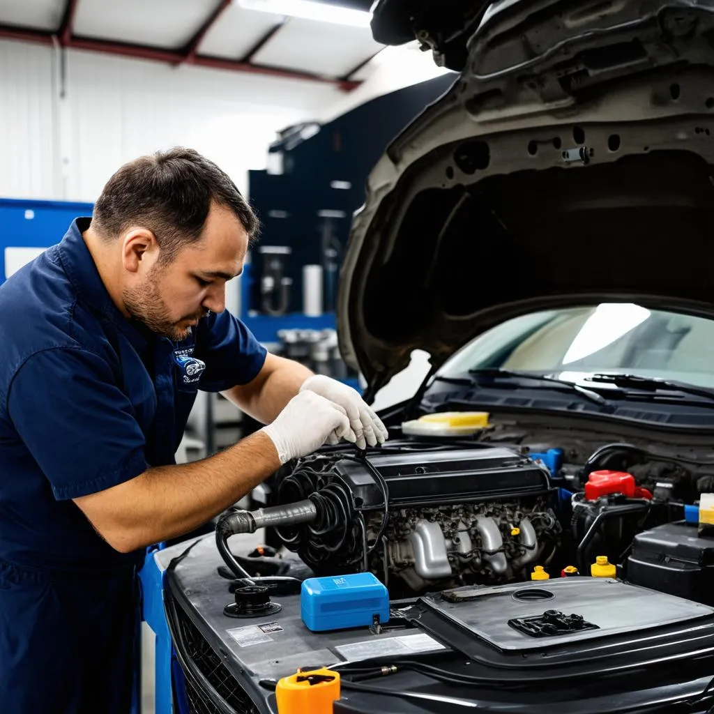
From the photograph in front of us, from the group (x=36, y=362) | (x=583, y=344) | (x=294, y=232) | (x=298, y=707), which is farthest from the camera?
(x=294, y=232)

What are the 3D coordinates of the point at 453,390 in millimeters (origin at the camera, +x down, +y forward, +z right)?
(106, 2402, 302)

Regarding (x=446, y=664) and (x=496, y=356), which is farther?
(x=496, y=356)

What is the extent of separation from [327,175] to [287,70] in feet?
6.13

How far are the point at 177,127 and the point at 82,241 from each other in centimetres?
567

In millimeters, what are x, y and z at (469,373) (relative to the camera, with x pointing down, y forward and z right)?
(52, 2418, 354)

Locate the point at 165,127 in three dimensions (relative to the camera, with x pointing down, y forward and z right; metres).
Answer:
(-2.01, 6.75, -1.68)

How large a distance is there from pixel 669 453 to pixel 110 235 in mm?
1275

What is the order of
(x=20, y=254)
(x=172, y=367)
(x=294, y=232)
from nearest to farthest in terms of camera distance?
(x=172, y=367) < (x=20, y=254) < (x=294, y=232)

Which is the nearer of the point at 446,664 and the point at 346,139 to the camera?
the point at 446,664

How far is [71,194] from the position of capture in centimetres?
638

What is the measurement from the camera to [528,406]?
6.89 feet

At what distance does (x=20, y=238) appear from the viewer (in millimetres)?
3936

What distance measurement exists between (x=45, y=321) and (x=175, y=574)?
21.2 inches

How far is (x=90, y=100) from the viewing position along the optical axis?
6.39 meters

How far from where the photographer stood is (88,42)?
247 inches

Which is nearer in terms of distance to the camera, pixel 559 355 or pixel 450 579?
pixel 450 579

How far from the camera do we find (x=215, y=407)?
5.07 m

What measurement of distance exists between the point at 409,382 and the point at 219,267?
5.60 m

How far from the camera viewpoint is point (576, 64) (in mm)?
1552

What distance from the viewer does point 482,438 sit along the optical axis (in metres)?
2.06

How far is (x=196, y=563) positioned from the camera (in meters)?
1.56

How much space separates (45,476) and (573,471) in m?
1.16
